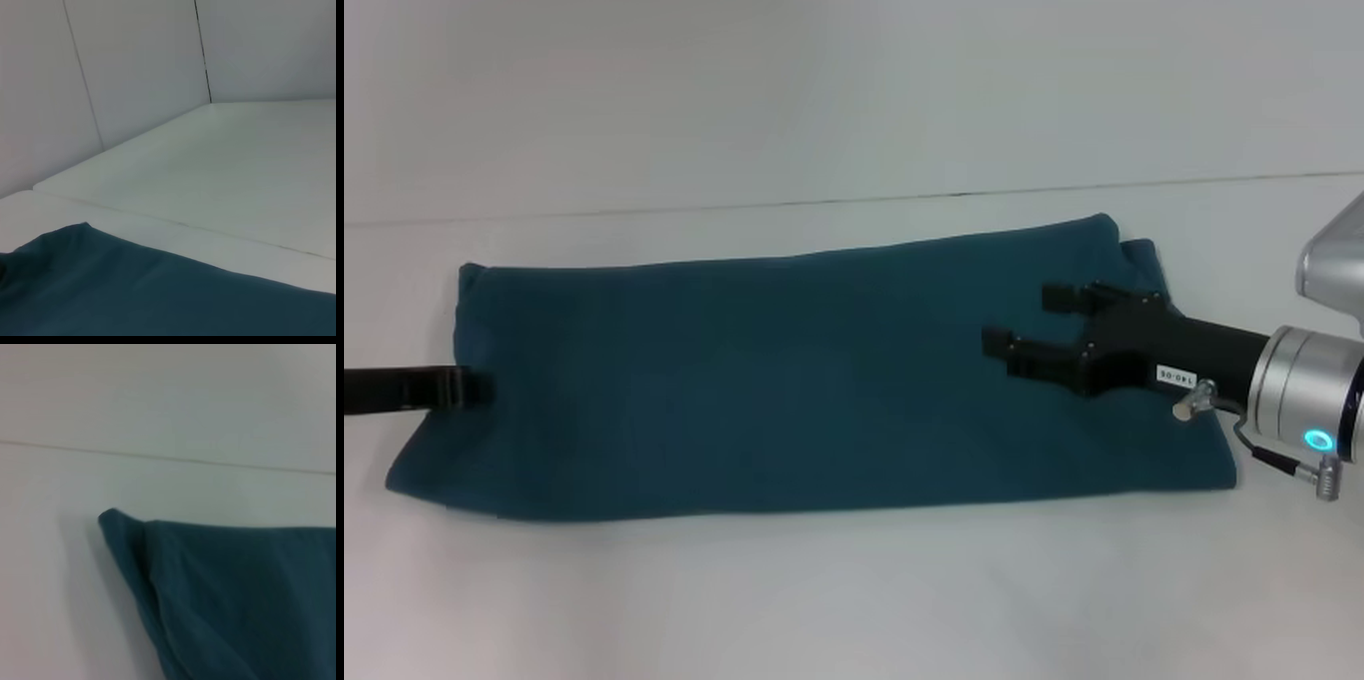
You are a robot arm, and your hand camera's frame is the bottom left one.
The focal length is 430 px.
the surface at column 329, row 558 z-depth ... 0.331 meters
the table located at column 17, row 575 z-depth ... 0.230 meters
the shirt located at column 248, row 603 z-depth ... 0.272 meters
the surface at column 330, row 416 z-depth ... 0.500 meters
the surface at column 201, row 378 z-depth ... 0.453 meters
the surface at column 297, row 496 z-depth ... 0.372 meters
